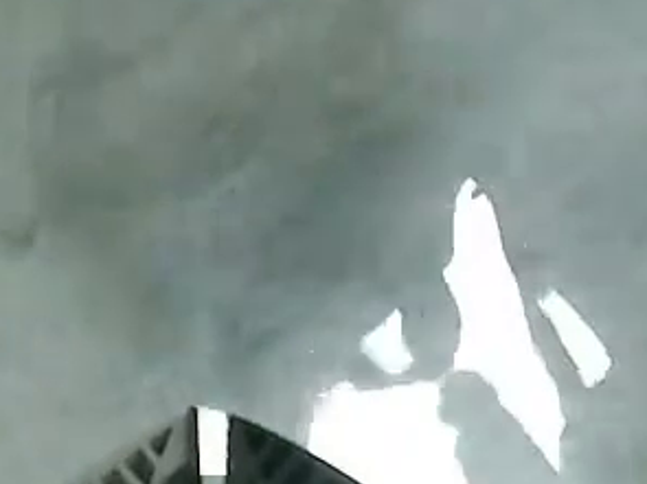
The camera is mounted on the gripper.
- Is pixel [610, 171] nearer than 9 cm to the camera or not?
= No
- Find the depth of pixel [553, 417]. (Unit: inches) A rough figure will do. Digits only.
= 6
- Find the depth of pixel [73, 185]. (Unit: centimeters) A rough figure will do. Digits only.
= 13
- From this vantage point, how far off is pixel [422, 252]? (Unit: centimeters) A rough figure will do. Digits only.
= 13
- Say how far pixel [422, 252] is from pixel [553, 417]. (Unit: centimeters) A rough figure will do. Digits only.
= 3
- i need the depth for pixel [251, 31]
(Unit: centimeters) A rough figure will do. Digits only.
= 12
